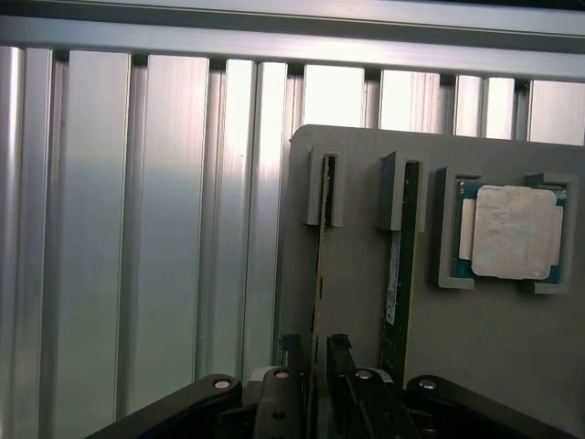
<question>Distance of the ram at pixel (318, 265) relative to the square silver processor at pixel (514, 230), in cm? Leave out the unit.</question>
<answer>9.3</answer>
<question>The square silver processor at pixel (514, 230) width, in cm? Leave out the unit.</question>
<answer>4.9</answer>
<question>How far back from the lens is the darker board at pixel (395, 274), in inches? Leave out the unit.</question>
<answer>6.6</answer>
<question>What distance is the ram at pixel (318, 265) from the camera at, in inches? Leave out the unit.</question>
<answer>6.3</answer>
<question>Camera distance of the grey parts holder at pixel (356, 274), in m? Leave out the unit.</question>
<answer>0.178</answer>
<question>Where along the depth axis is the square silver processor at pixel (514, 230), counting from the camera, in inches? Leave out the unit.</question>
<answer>6.6</answer>
